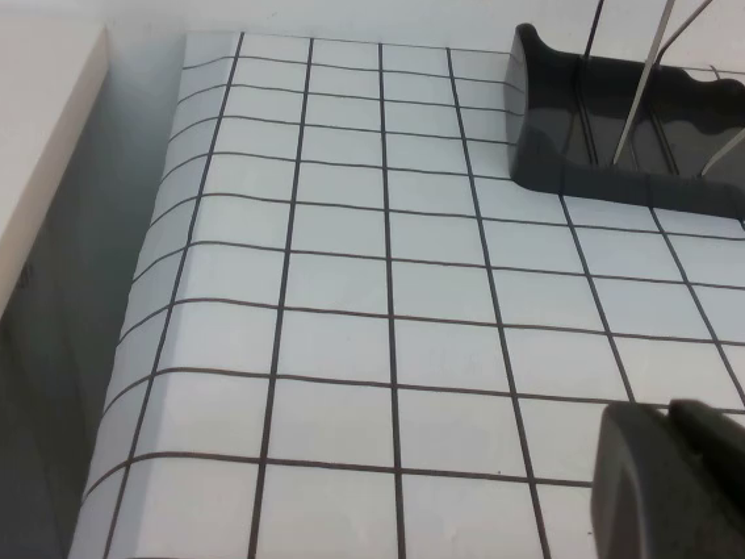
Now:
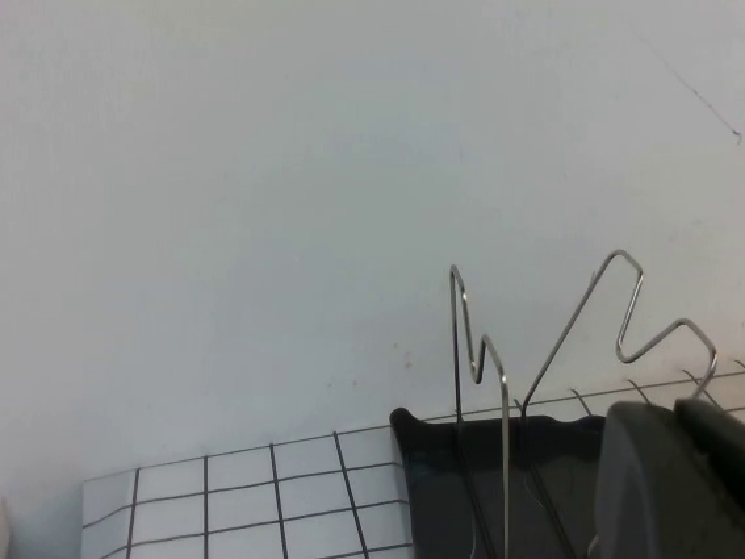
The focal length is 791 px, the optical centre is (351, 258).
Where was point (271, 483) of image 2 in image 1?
[376, 71]
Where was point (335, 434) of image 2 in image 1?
[448, 49]
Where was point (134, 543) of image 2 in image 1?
[234, 84]
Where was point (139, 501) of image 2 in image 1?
[242, 56]
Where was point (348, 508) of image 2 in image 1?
[452, 105]
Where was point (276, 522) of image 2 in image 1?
[377, 100]
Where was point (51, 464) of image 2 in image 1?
[159, 2]
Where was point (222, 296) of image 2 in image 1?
out of view
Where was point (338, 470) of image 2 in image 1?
[446, 76]
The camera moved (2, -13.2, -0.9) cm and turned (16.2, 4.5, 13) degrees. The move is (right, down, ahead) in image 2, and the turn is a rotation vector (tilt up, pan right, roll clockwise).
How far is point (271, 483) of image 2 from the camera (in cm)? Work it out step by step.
Match in image 1: (376, 71)
Lens distortion: small
Without the rotation = (376, 71) rotated by (-16.2, -4.5, -13) degrees = (297, 302)
Parallax in y = 302 − 483 = -181 px
Pixels from centre = 302 − 258 = 44 px
Depth = (focal length × move down − pixels from centre × move ahead) ÷ parallax = (791 × (-13.2) − 44 × (-0.9)) ÷ (-181) = (-10441.2 − (-39.6)) ÷ (-181) = -10401.6 ÷ (-181) = 57.5 cm
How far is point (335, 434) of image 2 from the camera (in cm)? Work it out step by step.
Match in image 1: (448, 49)
Lens distortion: small
Without the rotation = (448, 49) rotated by (-16.2, -4.5, -13) degrees = (361, 267)
Parallax in y = 267 − 434 = -167 px
Pixels from centre = 267 − 258 = 9 px
Depth = (focal length × move down − pixels from centre × move ahead) ÷ parallax = (791 × (-13.2) − 9 × (-0.9)) ÷ (-167) = (-10441.2 − (-8.1)) ÷ (-167) = -10433.1 ÷ (-167) = 62.5 cm
